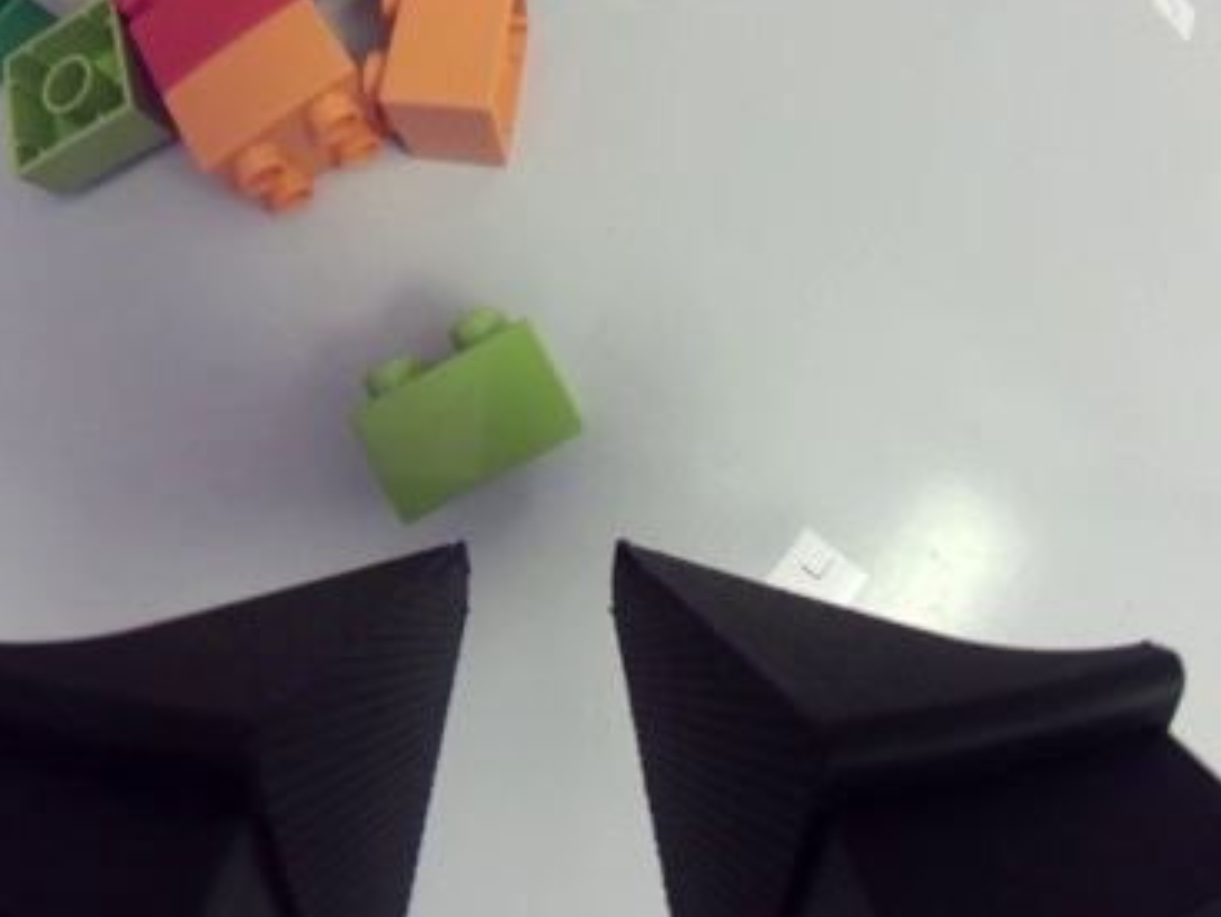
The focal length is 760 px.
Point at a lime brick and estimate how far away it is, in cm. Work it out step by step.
Location: (465, 418)
Edge pixels: (369, 460), (550, 360)
Apparent span = sqrt((550 - 369)**2 + (460 - 360)**2) = 207 px
True span ~ 3.1 cm
Distance from the camera = focal length * true span / apparent span = 760 * 3.1 / 207 = 11.4 cm
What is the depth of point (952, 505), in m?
0.141
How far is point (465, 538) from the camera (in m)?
0.142
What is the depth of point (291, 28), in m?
0.116
